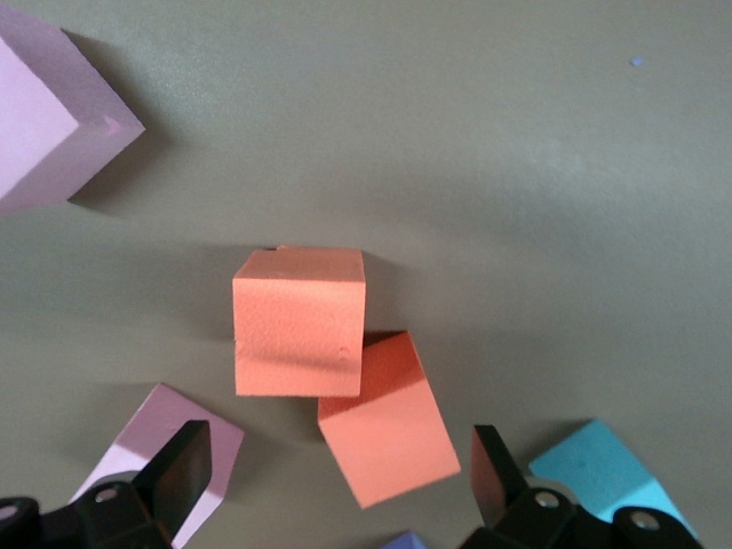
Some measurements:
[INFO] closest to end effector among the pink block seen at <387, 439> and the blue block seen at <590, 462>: the pink block
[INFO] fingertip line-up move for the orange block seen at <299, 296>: left 22 millimeters and up 51 millimeters
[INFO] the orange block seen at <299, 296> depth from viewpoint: 200 millimeters
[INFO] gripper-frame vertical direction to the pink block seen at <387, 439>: down
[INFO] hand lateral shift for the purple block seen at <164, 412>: left 110 millimeters
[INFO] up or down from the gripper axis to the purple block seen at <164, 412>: down
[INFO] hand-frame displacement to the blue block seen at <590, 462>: right 154 millimeters, down 68 millimeters and forward 117 millimeters
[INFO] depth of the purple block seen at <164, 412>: 257 millimeters
